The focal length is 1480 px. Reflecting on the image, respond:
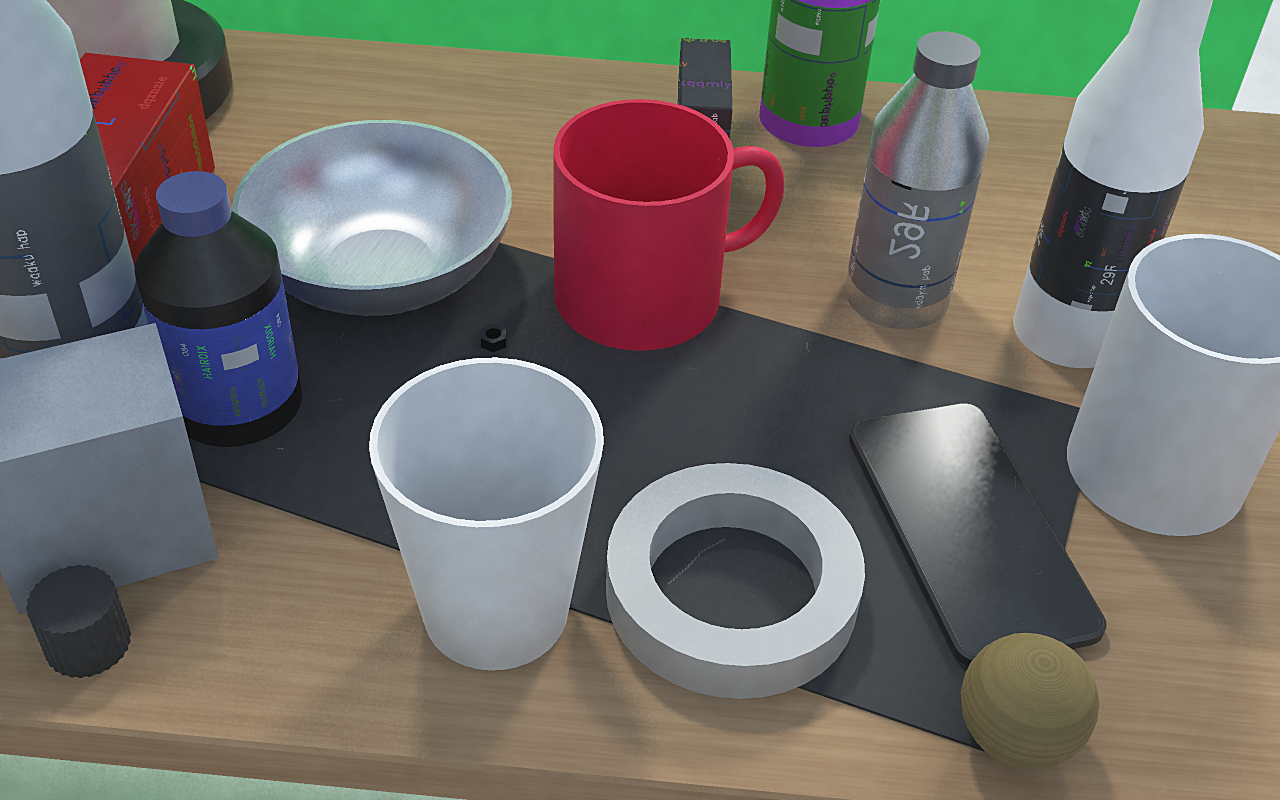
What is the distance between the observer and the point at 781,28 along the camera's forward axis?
2.859 feet

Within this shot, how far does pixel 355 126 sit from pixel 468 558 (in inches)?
13.95

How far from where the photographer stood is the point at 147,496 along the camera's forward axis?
62.6 centimetres

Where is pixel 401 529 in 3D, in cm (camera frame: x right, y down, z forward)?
(-9.2, 5.0, 57.2)

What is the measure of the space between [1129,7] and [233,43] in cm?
65.2

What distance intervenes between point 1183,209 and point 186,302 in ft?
1.888

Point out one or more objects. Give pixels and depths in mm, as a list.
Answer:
- phone (973, 530): 687 mm
- bottle (219, 314): 659 mm

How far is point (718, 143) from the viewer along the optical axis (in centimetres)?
75.8

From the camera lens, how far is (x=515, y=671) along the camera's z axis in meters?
0.634

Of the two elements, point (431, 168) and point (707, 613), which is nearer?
point (707, 613)

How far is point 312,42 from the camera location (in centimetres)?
97.6

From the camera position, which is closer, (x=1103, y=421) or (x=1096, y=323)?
(x=1103, y=421)

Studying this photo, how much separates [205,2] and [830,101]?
1.838 feet

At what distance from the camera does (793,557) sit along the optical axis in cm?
68.2

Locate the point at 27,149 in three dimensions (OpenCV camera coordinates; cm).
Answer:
(-25.4, -10.4, 61.6)

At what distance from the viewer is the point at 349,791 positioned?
1284mm

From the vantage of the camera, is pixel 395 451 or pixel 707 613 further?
pixel 707 613

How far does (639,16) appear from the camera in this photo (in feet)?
3.792
